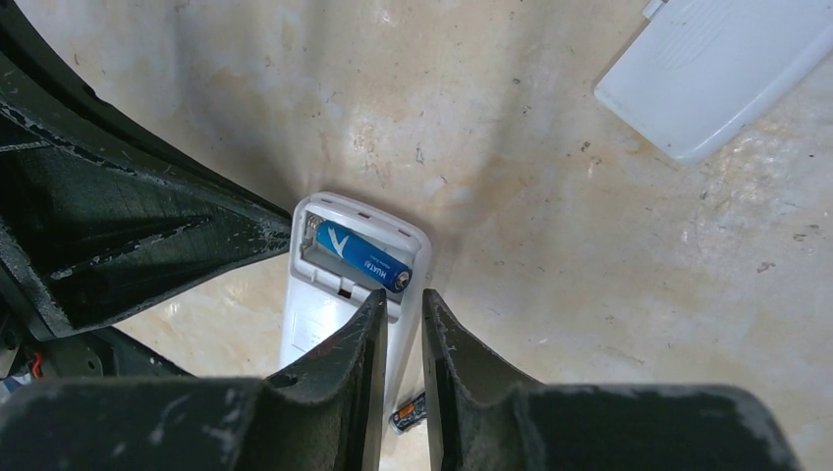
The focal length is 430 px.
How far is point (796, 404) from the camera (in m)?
0.13
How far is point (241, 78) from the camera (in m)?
0.17
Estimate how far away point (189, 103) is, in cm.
18.1
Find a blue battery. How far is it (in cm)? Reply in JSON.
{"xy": [365, 257], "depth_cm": 15.4}
